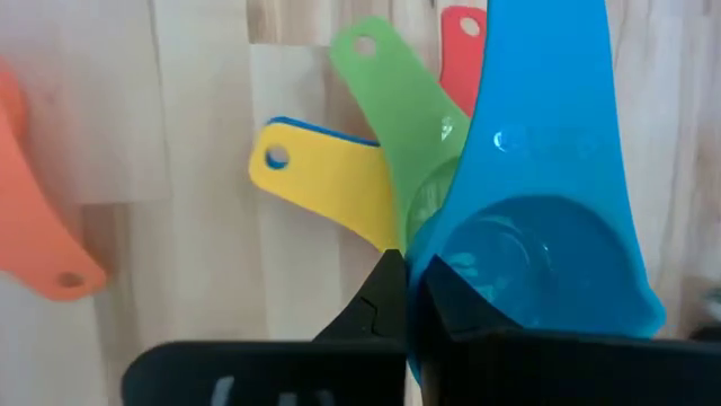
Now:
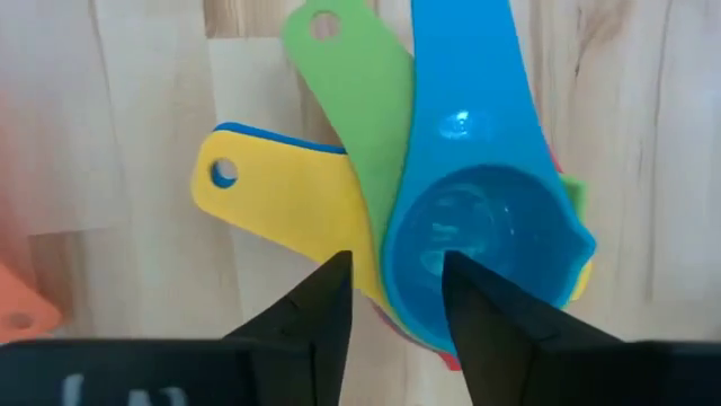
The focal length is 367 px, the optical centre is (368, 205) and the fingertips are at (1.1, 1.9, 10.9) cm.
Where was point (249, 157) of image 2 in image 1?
[301, 145]
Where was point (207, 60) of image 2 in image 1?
[249, 62]
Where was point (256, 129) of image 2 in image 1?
[308, 124]
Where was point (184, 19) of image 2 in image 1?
[230, 23]
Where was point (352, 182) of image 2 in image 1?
[384, 171]
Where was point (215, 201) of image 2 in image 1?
[269, 179]
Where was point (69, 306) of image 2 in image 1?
[113, 269]
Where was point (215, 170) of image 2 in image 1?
[269, 154]
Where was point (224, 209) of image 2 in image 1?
[277, 186]
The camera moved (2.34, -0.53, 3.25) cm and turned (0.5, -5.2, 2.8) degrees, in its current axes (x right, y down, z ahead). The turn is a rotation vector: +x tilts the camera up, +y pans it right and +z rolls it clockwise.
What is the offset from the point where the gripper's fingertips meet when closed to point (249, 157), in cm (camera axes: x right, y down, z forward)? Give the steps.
Match in image 1: (301, 145)
Lens distortion: small
With the camera's turn undone = (301, 145) rotated by (-0.5, 5.2, -2.8) degrees = (332, 152)
Disparity in x = 332 - 249 = 83 px
Pixels from centre = 332 - 368 = -36 px
Depth = (focal length × move right - pixels from centre × move ahead) / disparity = (367 × 2.34 - (-36) × 3.25) / 83 = (858.78 - (-117)) / 83 = 975.78 / 83 = 11.8 cm
Right of the camera = (x - centre x) × depth / focal length = (249 - 368) × 11.8 / 367 = -3.8 cm
Down from the camera = (y - centre y) × depth / focal length = (157 - 205) × 11.8 / 367 = -1.5 cm
From the fingertips = (right, down, depth) - fingertips = (-3.8, -1.5, 11.8) - (1.1, 1.9, 10.9) = (-4.9, -3.4, 0.9) cm
Between the fingers? no
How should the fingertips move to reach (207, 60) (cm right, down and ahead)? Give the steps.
Match in image 1: (249, 62)
Lens distortion: small
With the camera's turn undone = (249, 62) rotated by (-0.5, 5.2, -2.8) degrees = (279, 74)
Disparity in x = 279 - 207 = 72 px
Pixels from centre = 279 - 368 = -89 px
Depth = (focal length × move right - pixels from centre × move ahead) / disparity = (367 × 2.34 - (-89) × 3.25) / 72 = (858.78 - (-289.25)) / 72 = 1148.03 / 72 = 15.9 cm
Right of the camera = (x - centre x) × depth / focal length = (207 - 368) × 15.9 / 367 = -7.0 cm
Down from the camera = (y - centre y) × depth / focal length = (60 - 205) × 15.9 / 367 = -6.3 cm
From the fingertips = (right, down, depth) - fingertips = (-7.0, -6.3, 15.9) - (1.1, 1.9, 10.9) = (-8.1, -8.2, 5.0) cm
Between the fingers? no
